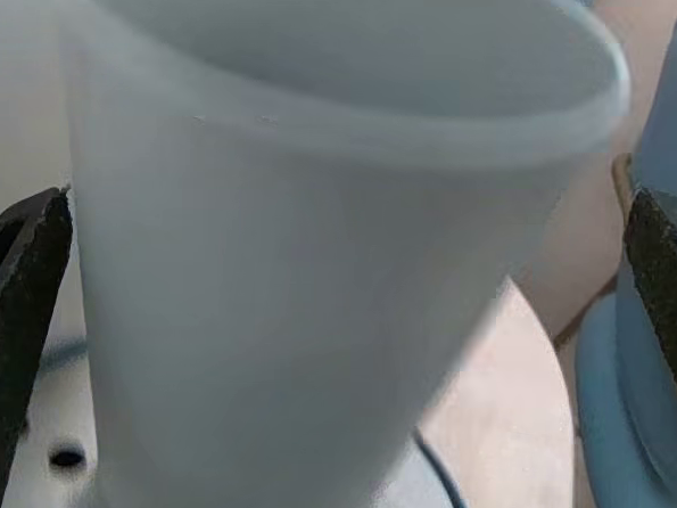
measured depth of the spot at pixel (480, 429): 28 cm
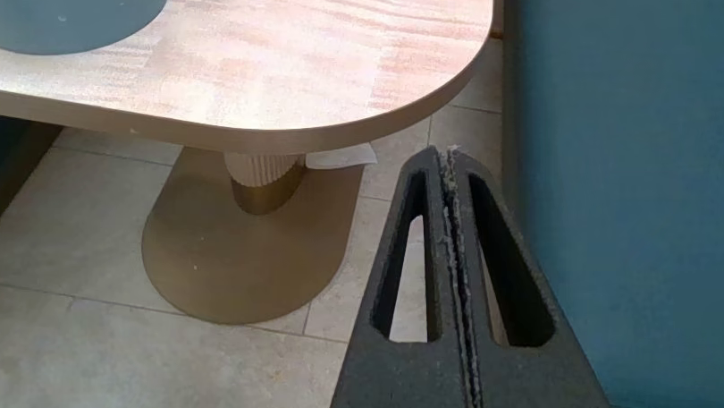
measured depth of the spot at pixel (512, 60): 96 cm
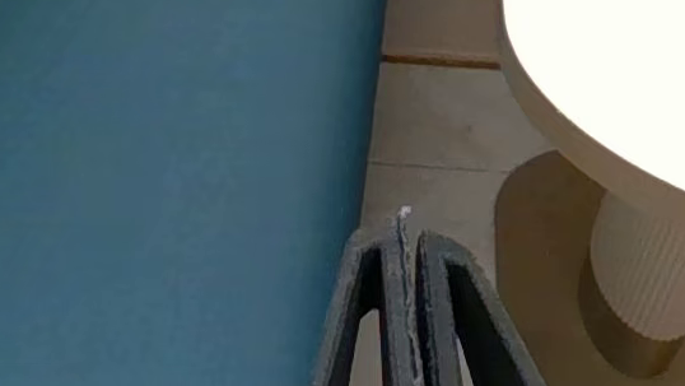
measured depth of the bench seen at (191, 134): 78 cm
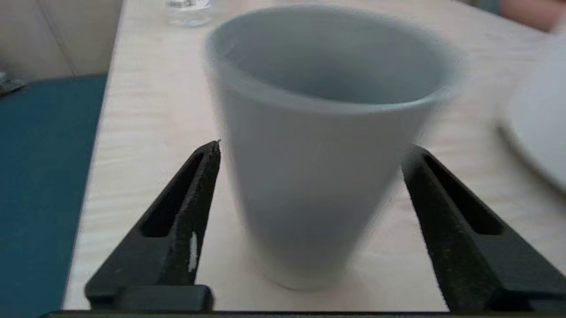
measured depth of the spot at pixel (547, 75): 21 cm
